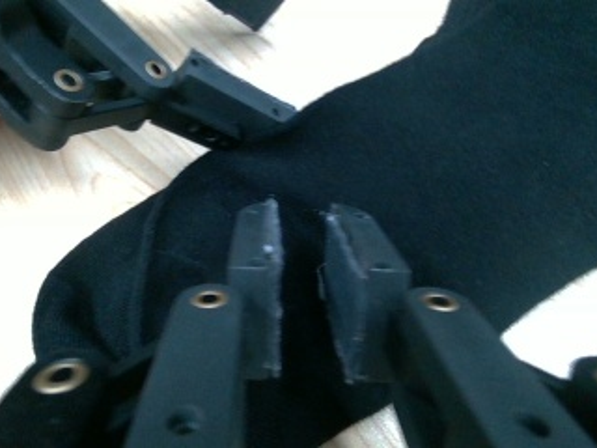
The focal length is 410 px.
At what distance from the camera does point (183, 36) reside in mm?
171

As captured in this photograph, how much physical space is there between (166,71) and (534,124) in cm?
10.3

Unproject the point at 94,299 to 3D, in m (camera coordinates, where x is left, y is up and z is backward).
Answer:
(0.050, -0.018, -0.095)

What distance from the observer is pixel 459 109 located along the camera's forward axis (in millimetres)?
127

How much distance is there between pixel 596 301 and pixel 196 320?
0.110m

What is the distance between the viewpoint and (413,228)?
10.6 cm

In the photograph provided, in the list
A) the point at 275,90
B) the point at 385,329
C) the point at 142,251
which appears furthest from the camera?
the point at 275,90

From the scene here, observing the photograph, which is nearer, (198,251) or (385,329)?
(385,329)

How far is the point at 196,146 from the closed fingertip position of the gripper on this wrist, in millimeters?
58

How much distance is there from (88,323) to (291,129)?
0.243 ft

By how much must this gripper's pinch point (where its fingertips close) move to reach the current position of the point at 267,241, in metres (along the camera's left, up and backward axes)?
(0.006, 0.003, 0.034)

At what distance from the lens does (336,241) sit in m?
0.088

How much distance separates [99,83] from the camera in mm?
86

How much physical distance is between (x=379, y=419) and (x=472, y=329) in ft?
0.132

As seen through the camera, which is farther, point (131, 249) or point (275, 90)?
point (275, 90)

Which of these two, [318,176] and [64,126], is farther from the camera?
[318,176]

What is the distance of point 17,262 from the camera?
0.395 feet

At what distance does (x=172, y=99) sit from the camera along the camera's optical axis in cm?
10.4

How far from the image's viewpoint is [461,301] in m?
0.067

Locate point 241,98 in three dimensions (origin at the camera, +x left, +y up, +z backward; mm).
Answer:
(16, 35, -111)

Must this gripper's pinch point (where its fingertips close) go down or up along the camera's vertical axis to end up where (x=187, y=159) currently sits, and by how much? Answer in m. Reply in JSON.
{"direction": "up", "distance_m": 0.029}

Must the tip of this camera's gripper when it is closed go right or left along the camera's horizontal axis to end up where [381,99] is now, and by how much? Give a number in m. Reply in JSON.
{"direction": "right", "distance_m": 0.026}

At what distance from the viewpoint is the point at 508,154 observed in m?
0.116

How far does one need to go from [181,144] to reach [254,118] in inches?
1.55

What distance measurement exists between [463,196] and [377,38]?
0.092 meters

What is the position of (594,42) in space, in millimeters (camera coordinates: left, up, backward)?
(-91, 57, -133)

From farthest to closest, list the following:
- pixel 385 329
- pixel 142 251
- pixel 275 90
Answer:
1. pixel 275 90
2. pixel 142 251
3. pixel 385 329
